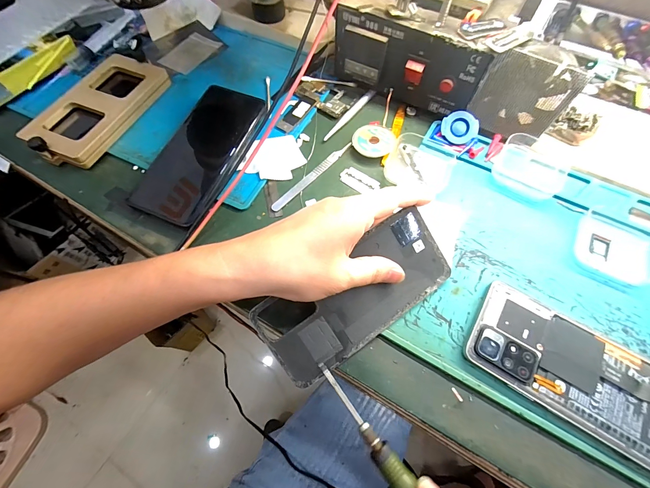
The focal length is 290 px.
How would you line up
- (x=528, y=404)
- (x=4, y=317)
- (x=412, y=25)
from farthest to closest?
(x=412, y=25), (x=528, y=404), (x=4, y=317)

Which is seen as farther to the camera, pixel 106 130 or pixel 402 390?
pixel 106 130

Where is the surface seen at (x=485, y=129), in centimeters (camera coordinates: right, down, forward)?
(18.0, -12.8, 32.7)

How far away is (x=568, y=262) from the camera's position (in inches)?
10.24

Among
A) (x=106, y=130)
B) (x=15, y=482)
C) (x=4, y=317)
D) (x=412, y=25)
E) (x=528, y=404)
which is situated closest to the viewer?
(x=4, y=317)

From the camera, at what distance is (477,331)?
228 millimetres

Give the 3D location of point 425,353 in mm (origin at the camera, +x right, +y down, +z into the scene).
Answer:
(79, 86, 229)

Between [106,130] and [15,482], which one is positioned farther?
[15,482]

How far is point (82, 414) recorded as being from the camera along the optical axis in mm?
862

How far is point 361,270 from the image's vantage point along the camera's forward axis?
0.211 meters

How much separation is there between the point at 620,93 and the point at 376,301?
40.9 cm

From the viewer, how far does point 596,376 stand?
0.211 metres

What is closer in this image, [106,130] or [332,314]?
[332,314]

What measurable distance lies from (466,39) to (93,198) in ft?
1.270

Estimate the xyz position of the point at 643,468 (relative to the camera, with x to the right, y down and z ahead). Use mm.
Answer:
(210, 148, 192)

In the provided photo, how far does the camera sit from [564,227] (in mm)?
272

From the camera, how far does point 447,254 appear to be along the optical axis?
26.6cm

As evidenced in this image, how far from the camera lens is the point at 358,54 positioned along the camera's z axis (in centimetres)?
32.1

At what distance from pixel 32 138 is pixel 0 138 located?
0.243 ft

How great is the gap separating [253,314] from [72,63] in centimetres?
41.0

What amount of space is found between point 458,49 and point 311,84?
0.168 meters

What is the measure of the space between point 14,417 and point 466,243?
1.250m

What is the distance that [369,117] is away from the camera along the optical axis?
34.2 cm
